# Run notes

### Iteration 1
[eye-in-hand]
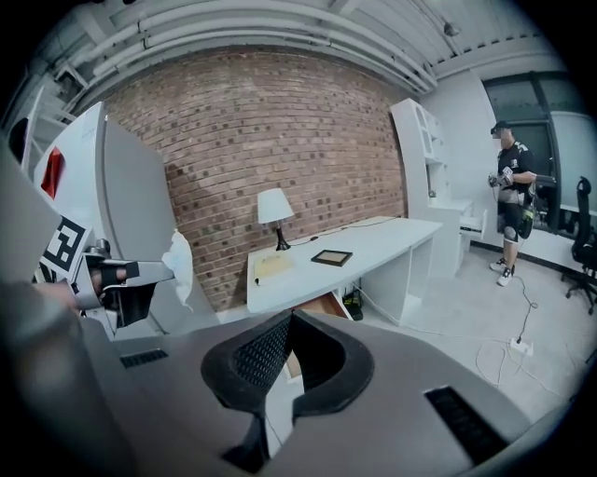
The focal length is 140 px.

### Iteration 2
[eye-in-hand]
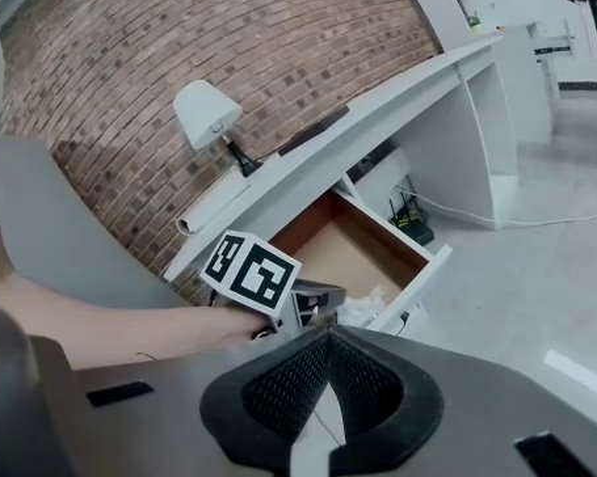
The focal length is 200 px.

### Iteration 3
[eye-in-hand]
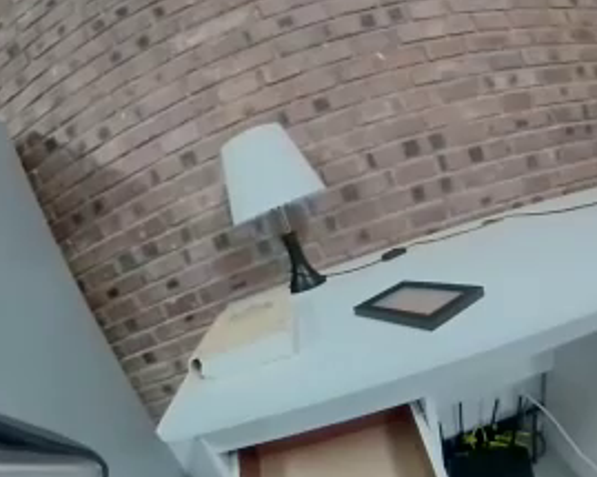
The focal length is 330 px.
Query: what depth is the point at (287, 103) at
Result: 89 centimeters
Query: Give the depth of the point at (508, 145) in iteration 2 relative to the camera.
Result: 54 centimeters
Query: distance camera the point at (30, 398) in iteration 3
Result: 48 centimeters
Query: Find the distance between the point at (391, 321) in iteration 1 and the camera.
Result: 90 centimeters
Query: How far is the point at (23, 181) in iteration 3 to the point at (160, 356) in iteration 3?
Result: 65 centimeters
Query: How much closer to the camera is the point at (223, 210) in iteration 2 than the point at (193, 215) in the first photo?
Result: 40 centimeters
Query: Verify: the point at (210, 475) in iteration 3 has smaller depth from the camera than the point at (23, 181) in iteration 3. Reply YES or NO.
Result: NO
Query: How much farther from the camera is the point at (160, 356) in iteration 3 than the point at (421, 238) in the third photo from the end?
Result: 33 centimeters
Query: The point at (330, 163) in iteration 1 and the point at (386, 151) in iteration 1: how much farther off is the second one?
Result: 17 centimeters
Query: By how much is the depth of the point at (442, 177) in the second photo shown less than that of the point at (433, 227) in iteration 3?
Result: 22 centimeters
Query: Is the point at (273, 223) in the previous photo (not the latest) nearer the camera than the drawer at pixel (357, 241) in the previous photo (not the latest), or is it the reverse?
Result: The point at (273, 223) in the previous photo (not the latest)
